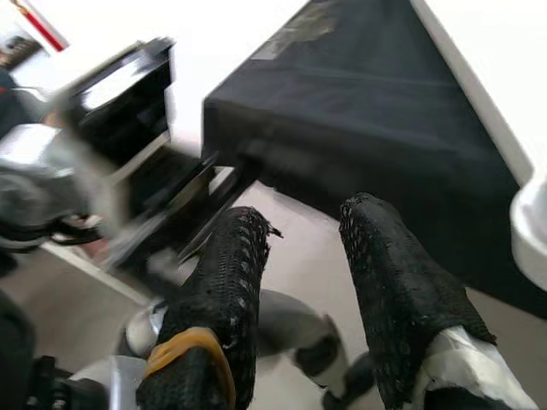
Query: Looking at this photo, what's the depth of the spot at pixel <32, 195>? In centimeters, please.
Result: 19.5
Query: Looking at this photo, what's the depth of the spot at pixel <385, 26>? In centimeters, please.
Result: 40.6
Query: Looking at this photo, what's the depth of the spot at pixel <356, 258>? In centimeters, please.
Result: 8.6
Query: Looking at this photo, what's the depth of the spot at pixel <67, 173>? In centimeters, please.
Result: 18.5
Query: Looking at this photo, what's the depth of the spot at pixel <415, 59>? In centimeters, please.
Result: 33.5
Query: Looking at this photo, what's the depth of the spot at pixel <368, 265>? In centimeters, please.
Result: 7.6
